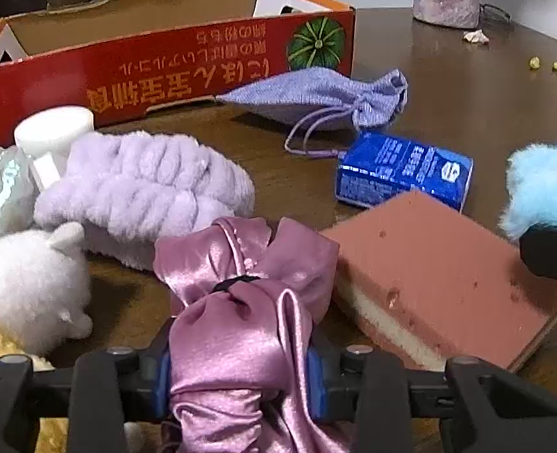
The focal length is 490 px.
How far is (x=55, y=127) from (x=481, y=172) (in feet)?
0.960

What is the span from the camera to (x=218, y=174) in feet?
0.713

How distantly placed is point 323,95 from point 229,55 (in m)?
0.100

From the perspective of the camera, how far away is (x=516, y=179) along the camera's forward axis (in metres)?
0.168

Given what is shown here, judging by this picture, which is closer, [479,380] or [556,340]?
[479,380]

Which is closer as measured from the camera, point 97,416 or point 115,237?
point 97,416

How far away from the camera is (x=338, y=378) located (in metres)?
0.105

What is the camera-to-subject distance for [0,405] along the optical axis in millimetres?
71

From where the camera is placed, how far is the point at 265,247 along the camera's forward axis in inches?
6.44

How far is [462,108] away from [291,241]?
0.310 meters

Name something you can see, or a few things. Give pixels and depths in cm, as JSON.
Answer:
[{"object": "pink satin scrunchie", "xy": [244, 294], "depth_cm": 13.3}, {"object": "red cardboard box", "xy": [165, 73], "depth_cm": 35.8}]

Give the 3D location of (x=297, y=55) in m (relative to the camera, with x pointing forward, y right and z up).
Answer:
(0.396, 0.018, 0.144)

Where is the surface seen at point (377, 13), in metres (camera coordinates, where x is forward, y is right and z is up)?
(0.711, 0.161, 0.335)

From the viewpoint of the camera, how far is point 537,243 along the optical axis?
5.87 inches

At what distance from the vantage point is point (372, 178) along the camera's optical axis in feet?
0.868

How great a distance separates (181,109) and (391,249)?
24.9 cm

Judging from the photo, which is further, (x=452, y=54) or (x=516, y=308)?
(x=452, y=54)

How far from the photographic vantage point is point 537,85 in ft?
1.562
